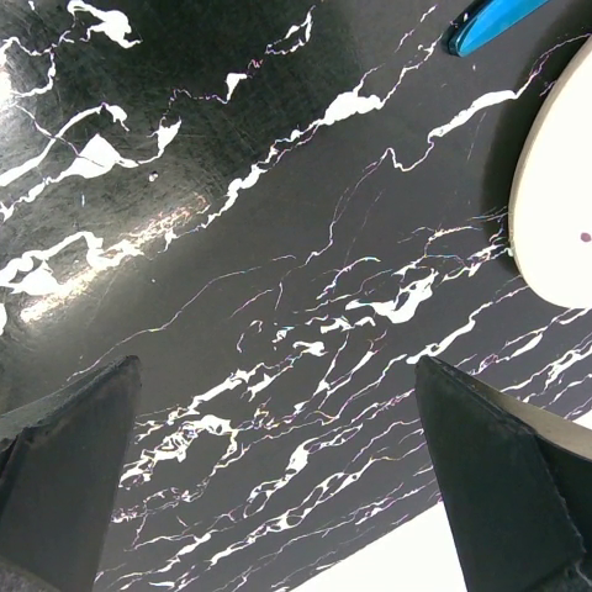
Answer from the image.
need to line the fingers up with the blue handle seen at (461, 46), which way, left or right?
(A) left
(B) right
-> B
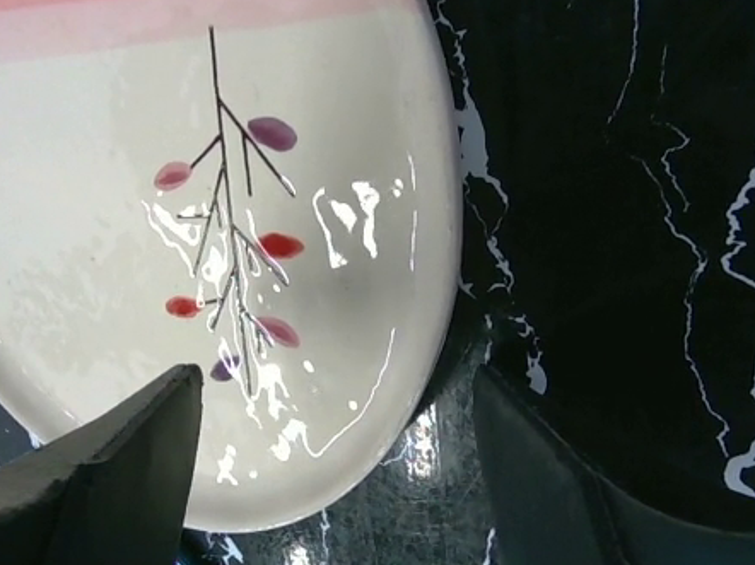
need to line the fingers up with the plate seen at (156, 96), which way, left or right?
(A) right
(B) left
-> B
